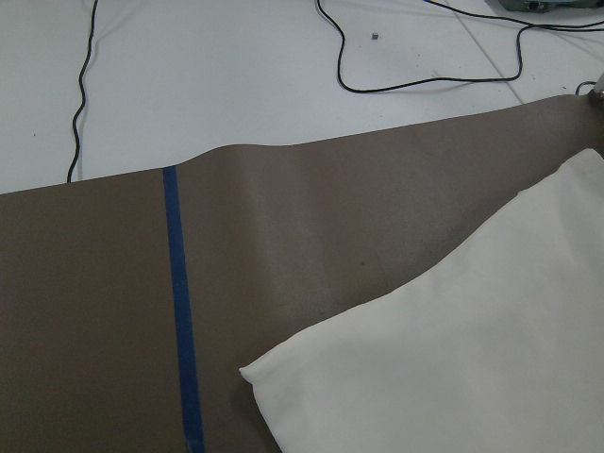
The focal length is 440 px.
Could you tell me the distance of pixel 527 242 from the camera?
30.3cm

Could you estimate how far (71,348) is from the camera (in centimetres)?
26.3

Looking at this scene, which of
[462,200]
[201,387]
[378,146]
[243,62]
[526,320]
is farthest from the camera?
[243,62]

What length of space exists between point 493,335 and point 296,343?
120 millimetres

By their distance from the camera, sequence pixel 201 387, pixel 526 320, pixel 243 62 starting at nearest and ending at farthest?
pixel 201 387 → pixel 526 320 → pixel 243 62

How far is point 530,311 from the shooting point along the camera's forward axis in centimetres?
27.6

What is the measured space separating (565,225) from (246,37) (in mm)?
475

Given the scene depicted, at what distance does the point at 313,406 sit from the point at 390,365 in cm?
5.0

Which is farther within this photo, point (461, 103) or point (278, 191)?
point (461, 103)

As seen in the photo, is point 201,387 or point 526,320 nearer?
point 201,387

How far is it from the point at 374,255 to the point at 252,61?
384 mm

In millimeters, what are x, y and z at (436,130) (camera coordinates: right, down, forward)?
(111, -82, 365)

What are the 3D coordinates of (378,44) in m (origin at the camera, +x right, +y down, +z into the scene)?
(0.104, -0.252, 0.600)

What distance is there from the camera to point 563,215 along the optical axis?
0.320 m

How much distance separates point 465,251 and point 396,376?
3.92 inches

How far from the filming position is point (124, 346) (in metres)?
0.264

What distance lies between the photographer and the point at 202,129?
0.510 metres

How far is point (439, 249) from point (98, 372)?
230 mm

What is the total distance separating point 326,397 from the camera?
0.245 meters

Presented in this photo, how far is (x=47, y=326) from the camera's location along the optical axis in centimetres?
27.0

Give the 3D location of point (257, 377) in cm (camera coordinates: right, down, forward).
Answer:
(-2.5, 8.3, 24.5)

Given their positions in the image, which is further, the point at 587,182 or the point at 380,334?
the point at 587,182

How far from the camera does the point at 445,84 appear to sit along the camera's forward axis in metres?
0.555
